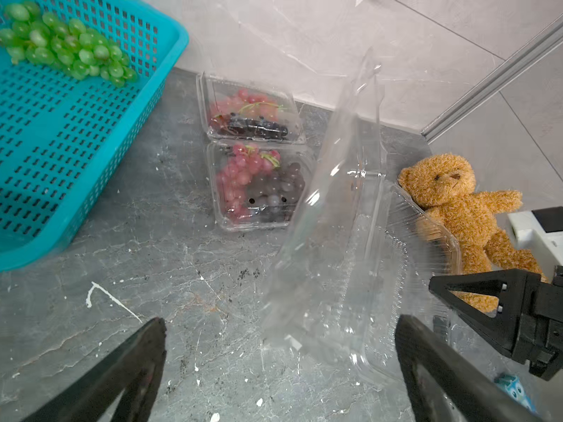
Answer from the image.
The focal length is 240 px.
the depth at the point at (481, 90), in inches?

I'd estimate 23.6 in.

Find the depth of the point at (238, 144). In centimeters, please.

The depth is 33.1 cm.

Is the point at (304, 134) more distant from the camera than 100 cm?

no

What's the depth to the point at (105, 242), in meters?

The point at (105, 242) sits about 0.290 m away.

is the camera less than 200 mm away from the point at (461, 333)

no

